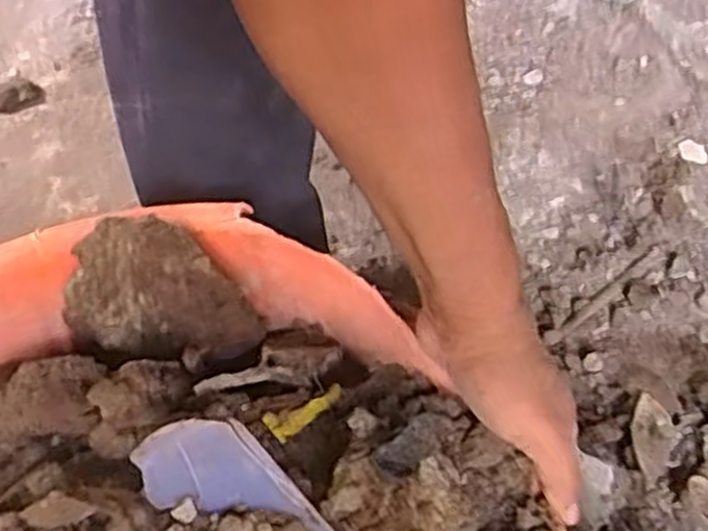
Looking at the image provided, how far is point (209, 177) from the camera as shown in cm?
55.9

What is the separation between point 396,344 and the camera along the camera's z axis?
19.46 inches

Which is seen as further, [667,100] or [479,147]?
[667,100]

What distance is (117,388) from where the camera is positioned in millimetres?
429

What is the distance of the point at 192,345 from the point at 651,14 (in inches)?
23.47

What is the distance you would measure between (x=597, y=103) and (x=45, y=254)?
559 mm

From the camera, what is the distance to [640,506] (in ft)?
1.68

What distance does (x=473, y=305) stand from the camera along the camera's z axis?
40.1cm

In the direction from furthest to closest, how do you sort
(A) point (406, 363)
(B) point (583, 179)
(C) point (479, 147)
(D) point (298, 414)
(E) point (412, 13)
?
1. (B) point (583, 179)
2. (A) point (406, 363)
3. (D) point (298, 414)
4. (C) point (479, 147)
5. (E) point (412, 13)

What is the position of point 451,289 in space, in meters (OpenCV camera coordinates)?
(0.047, 0.011, 0.404)

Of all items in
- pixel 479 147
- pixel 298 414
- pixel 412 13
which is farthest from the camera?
pixel 298 414

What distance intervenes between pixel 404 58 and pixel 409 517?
0.666ft

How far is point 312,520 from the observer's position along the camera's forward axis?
14.93 inches

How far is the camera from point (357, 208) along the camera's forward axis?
2.572 feet

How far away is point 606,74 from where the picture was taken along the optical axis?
0.85 metres

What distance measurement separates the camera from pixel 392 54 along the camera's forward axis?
1.079ft

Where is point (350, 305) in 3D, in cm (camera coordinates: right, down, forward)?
(-0.2, 2.4, 51.6)

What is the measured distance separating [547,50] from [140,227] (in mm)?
590

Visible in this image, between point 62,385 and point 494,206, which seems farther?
point 62,385

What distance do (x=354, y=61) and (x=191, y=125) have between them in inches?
8.93

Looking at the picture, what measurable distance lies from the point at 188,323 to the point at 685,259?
40.5 cm

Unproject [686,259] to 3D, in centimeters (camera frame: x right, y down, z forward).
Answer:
(26.9, -0.6, 67.2)

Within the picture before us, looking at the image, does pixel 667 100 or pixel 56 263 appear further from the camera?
pixel 667 100
